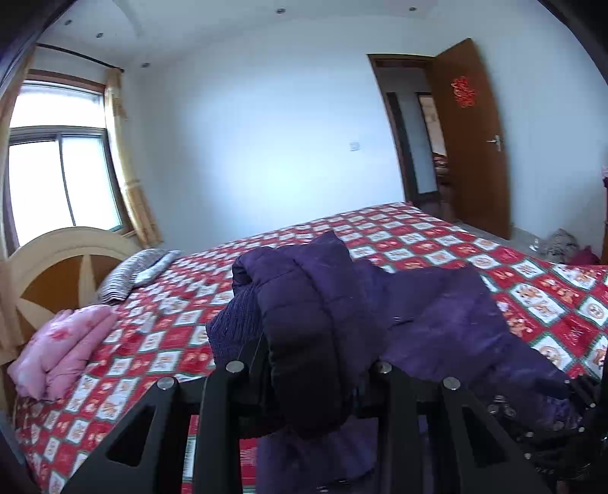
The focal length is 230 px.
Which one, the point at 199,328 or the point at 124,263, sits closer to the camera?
the point at 199,328

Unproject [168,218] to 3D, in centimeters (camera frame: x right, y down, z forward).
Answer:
(-143.5, -45.4, 211.8)

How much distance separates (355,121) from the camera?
196.2cm

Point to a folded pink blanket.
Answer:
[65,349]

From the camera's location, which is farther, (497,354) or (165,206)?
(165,206)

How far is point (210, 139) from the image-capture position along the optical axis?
75.13 inches

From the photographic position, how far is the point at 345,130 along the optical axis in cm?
199.7

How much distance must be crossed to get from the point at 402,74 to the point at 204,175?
12.471 feet

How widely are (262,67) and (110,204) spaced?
1896mm

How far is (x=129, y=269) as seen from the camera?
108.8 cm

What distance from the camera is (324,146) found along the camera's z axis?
2.043m

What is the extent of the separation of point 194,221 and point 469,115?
300.7 cm

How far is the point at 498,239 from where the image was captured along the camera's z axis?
1765 mm

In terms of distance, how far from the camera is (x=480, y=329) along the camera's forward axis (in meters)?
0.275

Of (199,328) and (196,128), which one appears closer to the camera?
(199,328)

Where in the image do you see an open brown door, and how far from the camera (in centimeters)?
[471, 140], 170.0 centimeters

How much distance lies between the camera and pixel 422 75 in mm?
2894

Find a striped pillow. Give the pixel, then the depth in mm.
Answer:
[133, 269], 1104 mm

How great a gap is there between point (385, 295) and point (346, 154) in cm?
197.9

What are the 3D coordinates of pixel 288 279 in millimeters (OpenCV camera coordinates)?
(-7, 8, 101)

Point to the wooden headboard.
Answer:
(57, 266)
